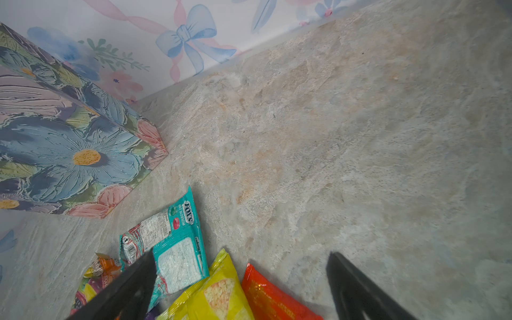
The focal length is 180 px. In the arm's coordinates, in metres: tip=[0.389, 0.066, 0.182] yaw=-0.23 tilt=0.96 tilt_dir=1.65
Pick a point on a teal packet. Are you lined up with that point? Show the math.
Teal packet: pixel (169, 231)
Spot straight below the gripper: (291, 253)
Error right in the image ~ -0.187 m
Error up in the image ~ 0.030 m
Image right, in the arm's axes = (cos(yaw), sin(yaw)) = (cos(-0.23), sin(-0.23)) = (0.974, -0.228)
Image up, in the arm's axes = (-sin(yaw), cos(yaw)) = (0.228, 0.974)
Move = error right * image right + error up * image up = -0.187 * (0.974, -0.228) + 0.030 * (0.228, 0.974) = (-0.175, 0.072) m
Goal = tip + move = (0.389, 0.066) + (-0.175, 0.072) = (0.214, 0.138) m
Distance to move = sqrt((-0.175)**2 + 0.072**2) = 0.189 m
Lined up (within 0.02 m)? 0.189 >= 0.02, so no
